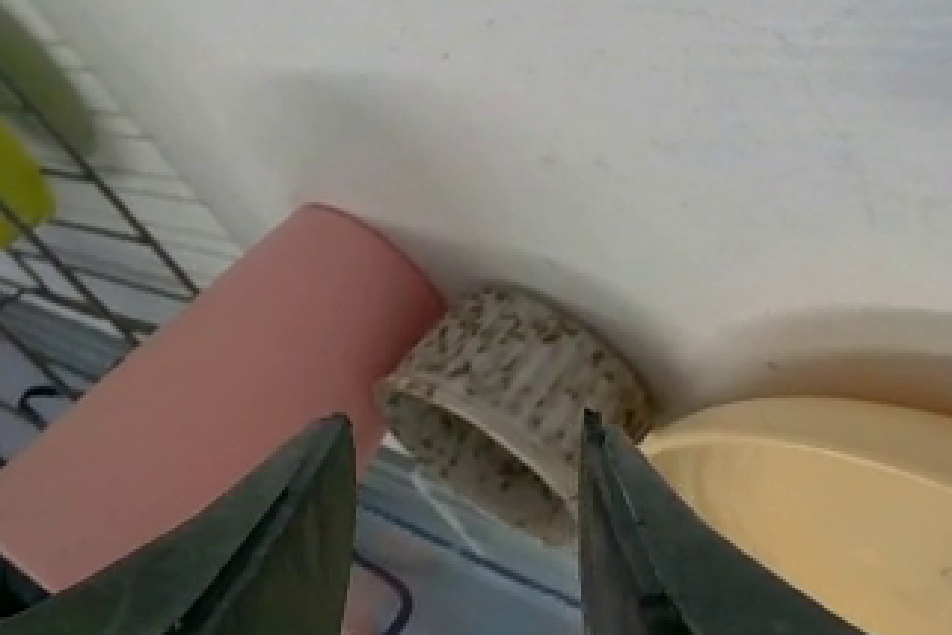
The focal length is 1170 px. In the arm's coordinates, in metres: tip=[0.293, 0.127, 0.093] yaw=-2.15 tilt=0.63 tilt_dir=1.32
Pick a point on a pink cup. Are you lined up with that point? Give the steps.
Pink cup: at (318, 313)
Spot straight below the gripper: (772, 39)
Offset right in the image: about -0.095 m
Offset up in the image: about -0.146 m
Image right, in the arm's axes = (cos(yaw), sin(yaw)) = (cos(-2.15), sin(-2.15)) = (-0.547, -0.837)
Image up, in the arm's axes = (-sin(yaw), cos(yaw)) = (0.837, -0.547)
Move = offset right * image right + offset up * image up = -0.095 * (-0.547, -0.837) + (-0.146) * (0.837, -0.547) = (-0.070, 0.159) m
Goal = tip + move = (0.293, 0.127) + (-0.070, 0.159) = (0.223, 0.286) m
Length of the move = sqrt((-0.070)^2 + 0.159^2) = 0.174 m
Lined up (within 0.02 m)? 0.174 >= 0.02, so no
